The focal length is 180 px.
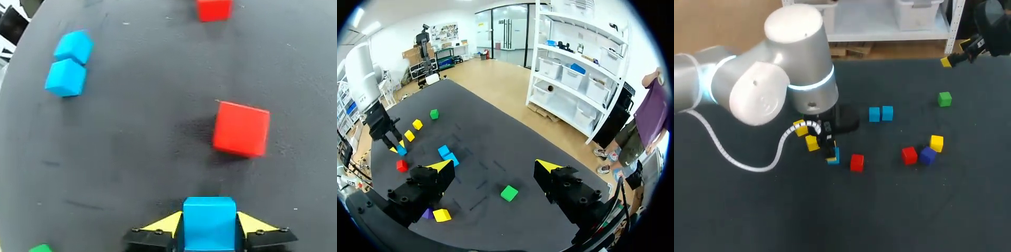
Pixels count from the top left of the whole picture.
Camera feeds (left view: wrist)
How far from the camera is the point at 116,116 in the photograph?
0.16 meters

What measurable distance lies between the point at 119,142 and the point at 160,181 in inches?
1.93

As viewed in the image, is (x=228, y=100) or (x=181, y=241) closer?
(x=181, y=241)

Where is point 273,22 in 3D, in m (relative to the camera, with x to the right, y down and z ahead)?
(0.103, -0.117, 0.148)

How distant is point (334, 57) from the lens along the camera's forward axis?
124 millimetres

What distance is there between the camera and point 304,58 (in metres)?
0.13

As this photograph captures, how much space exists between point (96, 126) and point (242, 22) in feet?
0.57

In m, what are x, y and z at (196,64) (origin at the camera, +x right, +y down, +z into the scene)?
(0.022, -0.054, 0.152)

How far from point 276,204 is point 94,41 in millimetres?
253

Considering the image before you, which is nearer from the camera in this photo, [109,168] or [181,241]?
[181,241]

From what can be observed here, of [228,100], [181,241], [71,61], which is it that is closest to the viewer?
[181,241]

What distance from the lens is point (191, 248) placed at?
8.8 cm

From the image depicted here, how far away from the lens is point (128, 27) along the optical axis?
18.4 cm

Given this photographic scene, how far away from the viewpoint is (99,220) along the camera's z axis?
0.14 m

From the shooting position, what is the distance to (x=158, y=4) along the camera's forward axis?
18.5cm

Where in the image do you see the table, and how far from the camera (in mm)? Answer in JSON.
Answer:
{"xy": [313, 107], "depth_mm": 120}

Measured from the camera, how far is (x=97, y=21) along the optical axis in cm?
20.4

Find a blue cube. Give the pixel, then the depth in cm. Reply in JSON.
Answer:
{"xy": [209, 231], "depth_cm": 8.8}

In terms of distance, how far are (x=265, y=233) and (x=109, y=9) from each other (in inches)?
11.21
